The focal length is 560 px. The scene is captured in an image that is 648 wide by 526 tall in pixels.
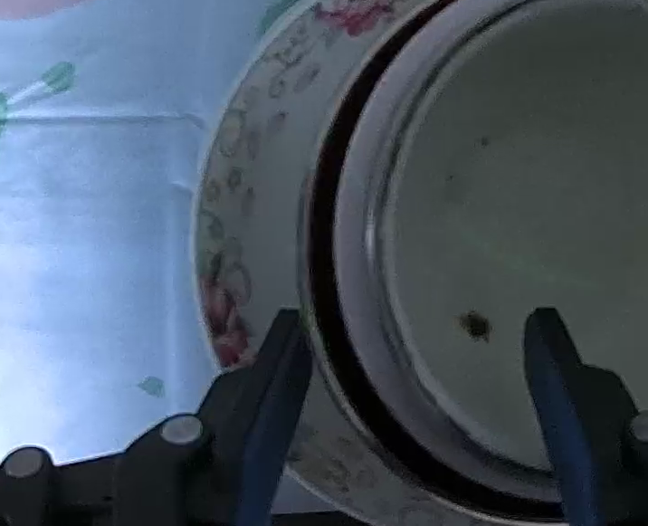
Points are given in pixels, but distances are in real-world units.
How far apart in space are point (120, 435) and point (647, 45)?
0.205m

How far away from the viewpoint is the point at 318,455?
0.452 ft

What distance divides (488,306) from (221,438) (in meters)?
0.084

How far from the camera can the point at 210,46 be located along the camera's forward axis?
0.180m

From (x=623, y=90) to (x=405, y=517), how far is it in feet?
0.408

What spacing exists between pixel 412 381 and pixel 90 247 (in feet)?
0.437

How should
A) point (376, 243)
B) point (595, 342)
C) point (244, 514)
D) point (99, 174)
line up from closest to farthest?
point (244, 514), point (376, 243), point (595, 342), point (99, 174)

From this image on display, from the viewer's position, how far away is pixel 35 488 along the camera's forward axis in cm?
7.2

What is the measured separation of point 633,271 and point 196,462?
0.113 metres

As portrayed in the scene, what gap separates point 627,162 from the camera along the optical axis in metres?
0.122

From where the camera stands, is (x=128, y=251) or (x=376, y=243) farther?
(x=128, y=251)

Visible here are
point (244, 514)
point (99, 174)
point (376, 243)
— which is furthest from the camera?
point (99, 174)

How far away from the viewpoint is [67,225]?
18.3 cm

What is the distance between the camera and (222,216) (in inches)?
5.64

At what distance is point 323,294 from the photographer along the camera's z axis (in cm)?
10.2

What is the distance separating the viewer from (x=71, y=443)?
189 millimetres

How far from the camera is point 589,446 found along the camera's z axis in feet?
0.237

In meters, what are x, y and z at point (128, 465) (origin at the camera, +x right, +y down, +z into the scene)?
(-0.029, 0.030, 0.074)

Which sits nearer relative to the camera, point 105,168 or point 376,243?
point 376,243

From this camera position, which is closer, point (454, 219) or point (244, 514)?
point (244, 514)

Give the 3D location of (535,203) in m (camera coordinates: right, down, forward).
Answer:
(0.054, -0.015, 0.135)

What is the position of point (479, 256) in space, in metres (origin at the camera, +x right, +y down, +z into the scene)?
(0.040, -0.001, 0.140)

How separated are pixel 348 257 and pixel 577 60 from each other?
0.071 m
